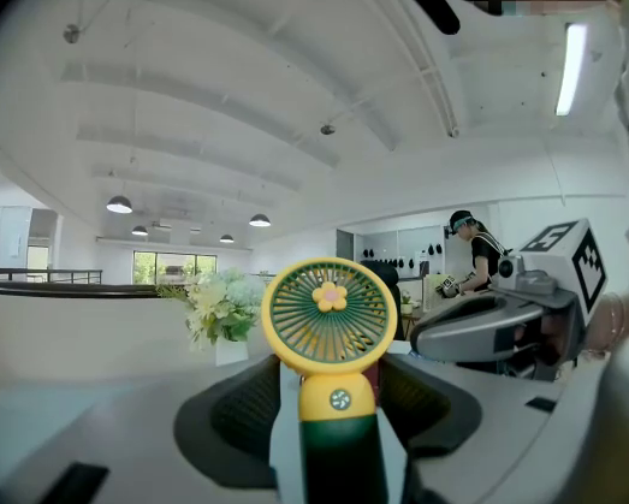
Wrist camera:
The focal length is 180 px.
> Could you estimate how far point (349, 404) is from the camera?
The distance from the camera to point (349, 404) is 0.059 metres.
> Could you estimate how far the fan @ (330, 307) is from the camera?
The distance from the camera to the fan @ (330, 307) is 0.091 metres.
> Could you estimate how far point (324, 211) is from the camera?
The distance from the camera to point (324, 211) is 4.407 metres.
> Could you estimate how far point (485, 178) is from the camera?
The distance from the camera to point (485, 178) is 2.118 metres.
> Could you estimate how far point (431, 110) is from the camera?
The distance from the camera to point (431, 110) is 2.134 metres.
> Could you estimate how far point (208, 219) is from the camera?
The distance from the camera to point (208, 219) is 5.499 metres.
